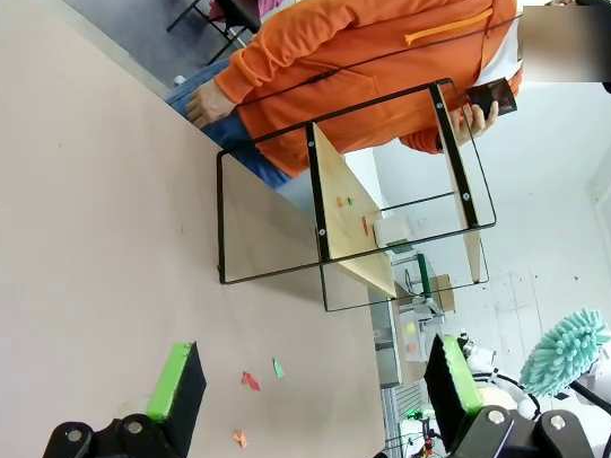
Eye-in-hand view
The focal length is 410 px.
Query: What distance separates the surface at column 104, row 60 from the camera?
Result: That's 427mm.
Query: Quick one: the surface at column 307, row 281 nearer the lens than the surface at column 61, row 220? (yes/no)
Result: No
Query: is the surface at column 55, row 105 nearer to camera compared to the surface at column 575, row 174
(yes/no)
Result: Yes
Query: Along the camera's viewing axis, how much farther is the surface at column 538, row 275 than the surface at column 27, row 388?
Result: Around 3315mm, I think.
